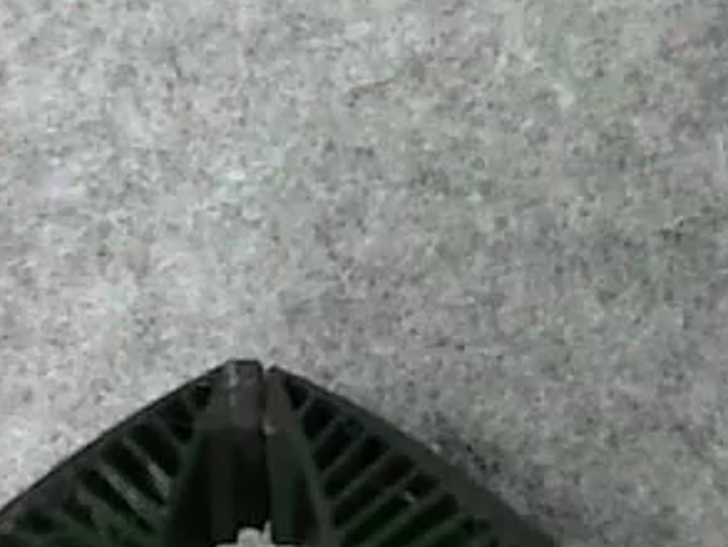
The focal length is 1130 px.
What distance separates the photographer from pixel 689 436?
130 millimetres

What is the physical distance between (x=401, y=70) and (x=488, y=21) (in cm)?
1.2

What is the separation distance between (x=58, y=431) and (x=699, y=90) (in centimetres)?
8.6

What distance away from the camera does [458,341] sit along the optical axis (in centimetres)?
13.3

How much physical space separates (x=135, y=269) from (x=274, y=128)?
0.024m

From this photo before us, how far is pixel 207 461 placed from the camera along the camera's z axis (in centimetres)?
11.4

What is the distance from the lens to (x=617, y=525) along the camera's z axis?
131mm

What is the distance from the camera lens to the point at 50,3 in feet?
0.455

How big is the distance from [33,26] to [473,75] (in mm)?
55

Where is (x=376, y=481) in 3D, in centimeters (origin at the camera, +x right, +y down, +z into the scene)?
(0.1, 1.9, 10.7)

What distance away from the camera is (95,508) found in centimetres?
10.3

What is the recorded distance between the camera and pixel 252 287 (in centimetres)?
13.6

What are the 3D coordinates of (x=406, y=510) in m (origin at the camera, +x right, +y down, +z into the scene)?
(0.004, 0.022, 0.106)

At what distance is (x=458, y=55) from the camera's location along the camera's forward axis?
0.133 meters

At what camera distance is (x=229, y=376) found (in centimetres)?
12.4

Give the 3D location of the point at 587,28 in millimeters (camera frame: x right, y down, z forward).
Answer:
(26, -29, 131)
